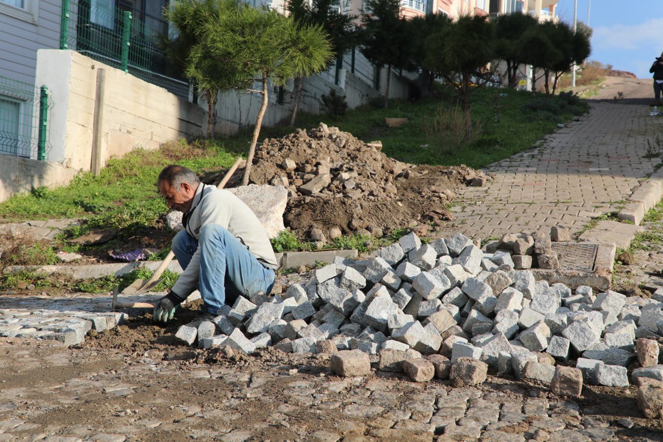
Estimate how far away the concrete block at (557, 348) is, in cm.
346.9
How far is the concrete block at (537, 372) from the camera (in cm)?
307.4
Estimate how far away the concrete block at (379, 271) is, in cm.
443.2
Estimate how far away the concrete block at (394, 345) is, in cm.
347.9
